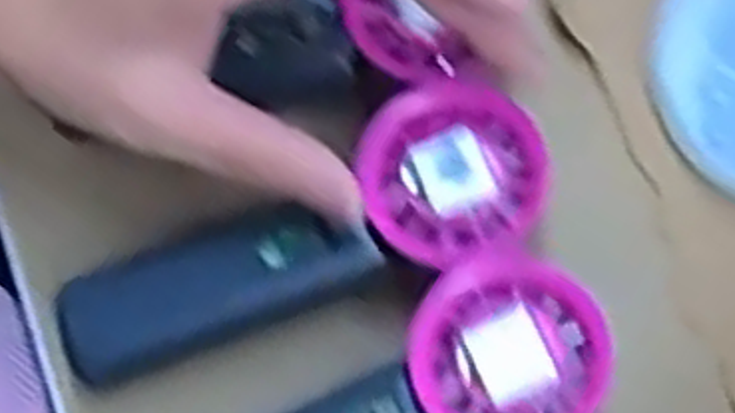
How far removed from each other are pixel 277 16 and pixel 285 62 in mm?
18

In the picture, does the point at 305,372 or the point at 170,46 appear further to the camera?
the point at 305,372

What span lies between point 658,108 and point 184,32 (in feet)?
0.581

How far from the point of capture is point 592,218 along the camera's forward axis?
1.462ft

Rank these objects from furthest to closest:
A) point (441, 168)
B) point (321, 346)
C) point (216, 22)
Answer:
point (321, 346)
point (441, 168)
point (216, 22)

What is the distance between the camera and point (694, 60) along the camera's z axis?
17.39 inches

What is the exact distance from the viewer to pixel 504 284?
1.246 feet

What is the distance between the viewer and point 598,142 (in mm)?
451

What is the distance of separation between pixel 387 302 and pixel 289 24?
9.6 cm

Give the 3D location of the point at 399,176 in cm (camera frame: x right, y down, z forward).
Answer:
(1.0, -0.9, 39.6)

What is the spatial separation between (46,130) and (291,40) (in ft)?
0.317

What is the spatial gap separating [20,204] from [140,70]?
12.8cm

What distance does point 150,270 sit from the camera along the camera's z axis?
0.399 m

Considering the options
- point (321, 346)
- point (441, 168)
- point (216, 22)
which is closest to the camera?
point (216, 22)

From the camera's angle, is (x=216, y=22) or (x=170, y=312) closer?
(x=216, y=22)

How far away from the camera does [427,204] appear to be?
0.389 metres

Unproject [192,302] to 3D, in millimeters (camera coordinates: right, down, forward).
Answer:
(-54, 29, 402)

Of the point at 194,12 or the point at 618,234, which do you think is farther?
the point at 618,234

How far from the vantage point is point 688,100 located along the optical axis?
0.441 m

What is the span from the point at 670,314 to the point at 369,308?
10.1cm

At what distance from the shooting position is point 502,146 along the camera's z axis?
0.395 metres

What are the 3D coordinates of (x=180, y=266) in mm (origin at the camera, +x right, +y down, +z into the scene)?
(-57, 18, 400)

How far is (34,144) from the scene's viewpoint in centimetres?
45.7
